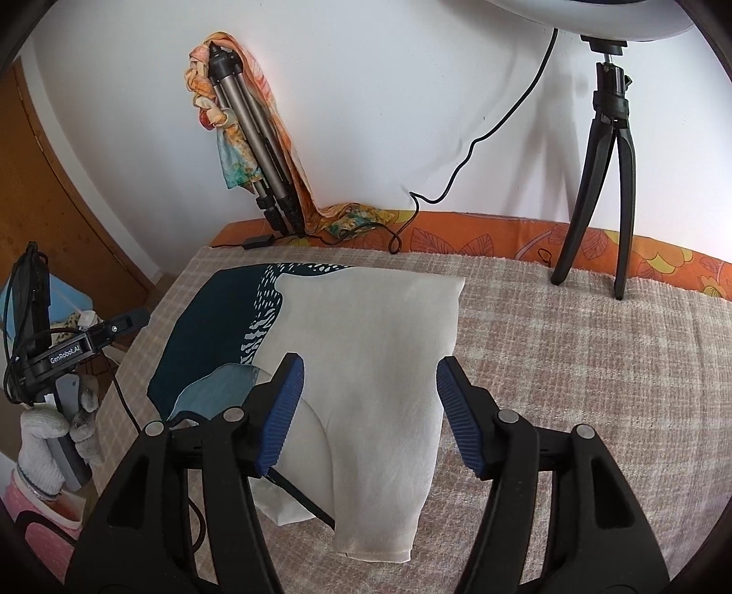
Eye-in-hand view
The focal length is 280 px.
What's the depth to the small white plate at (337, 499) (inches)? No small white plate in view, so I can't say.
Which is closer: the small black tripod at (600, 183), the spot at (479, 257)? The small black tripod at (600, 183), I think.
